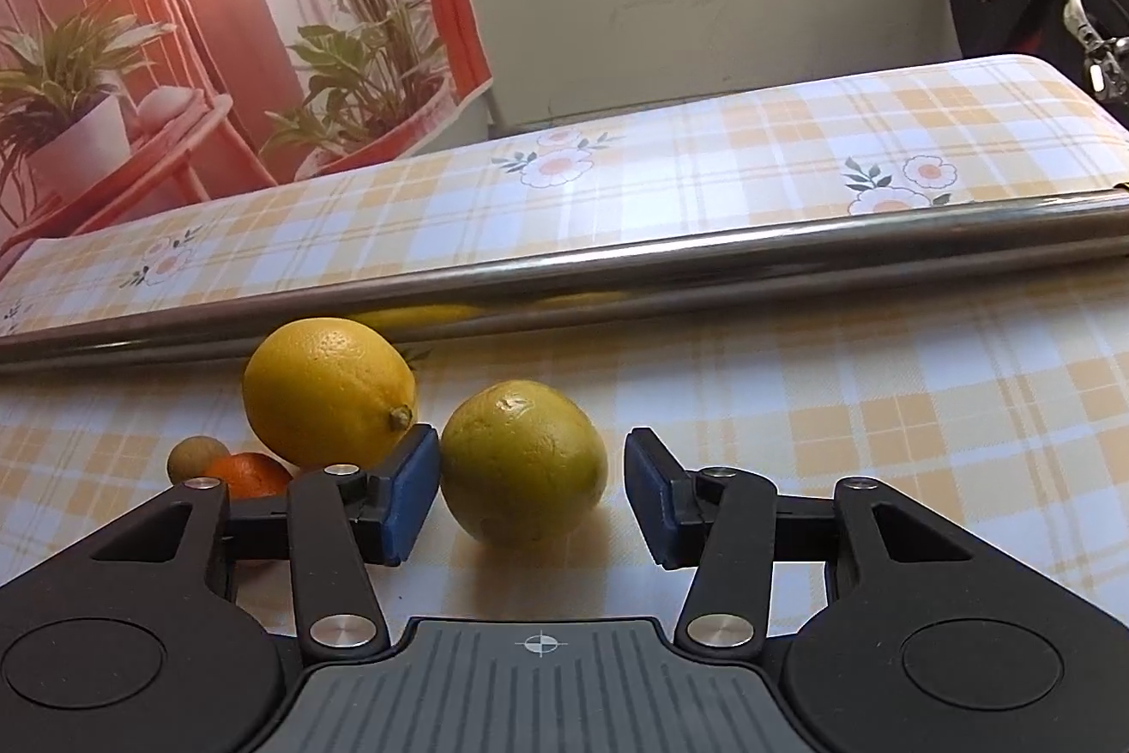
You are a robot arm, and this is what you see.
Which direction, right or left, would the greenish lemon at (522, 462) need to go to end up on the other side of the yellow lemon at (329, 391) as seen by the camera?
Left
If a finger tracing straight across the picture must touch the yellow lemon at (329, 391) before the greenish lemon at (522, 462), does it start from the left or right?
Left
